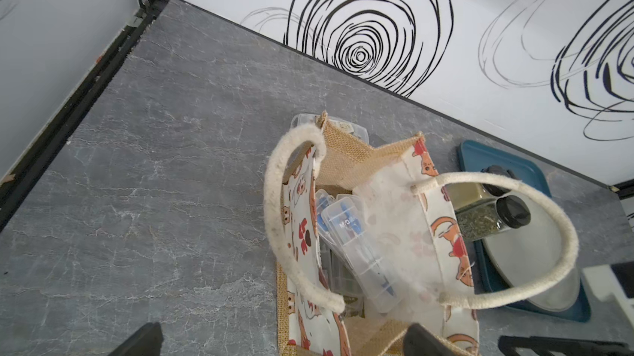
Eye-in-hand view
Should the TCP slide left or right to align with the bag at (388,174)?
Right.

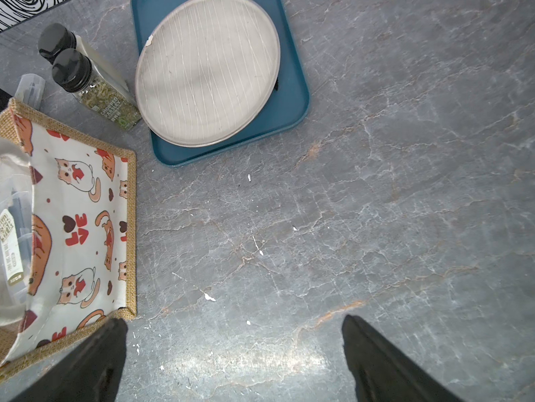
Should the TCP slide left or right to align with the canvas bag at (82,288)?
Left.

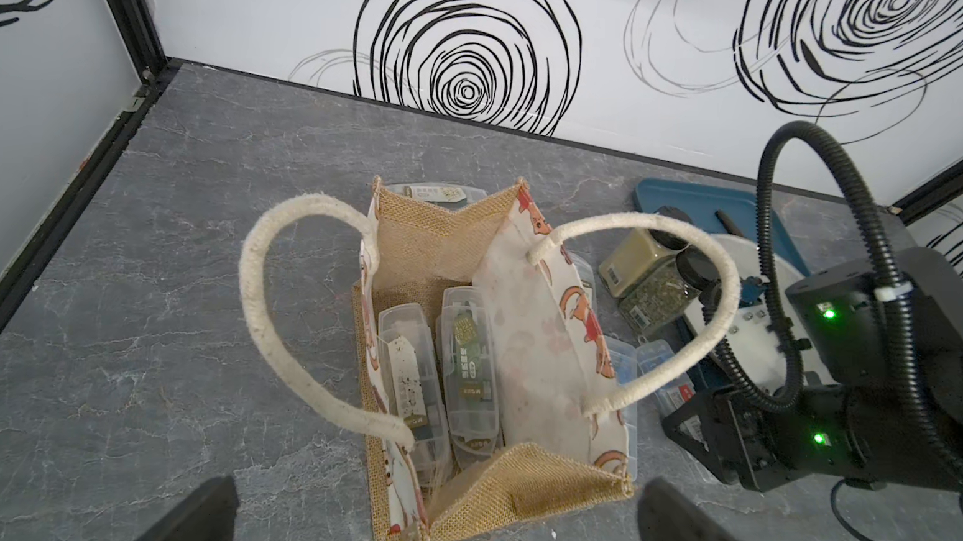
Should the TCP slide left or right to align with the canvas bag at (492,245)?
Right.

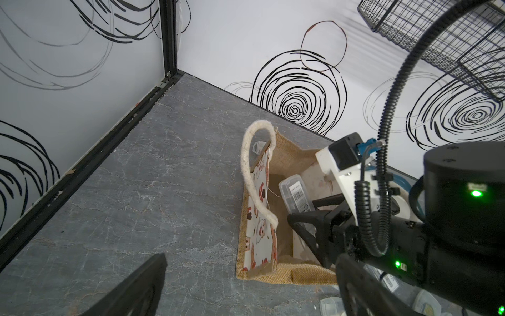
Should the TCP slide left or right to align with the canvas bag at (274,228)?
Right.

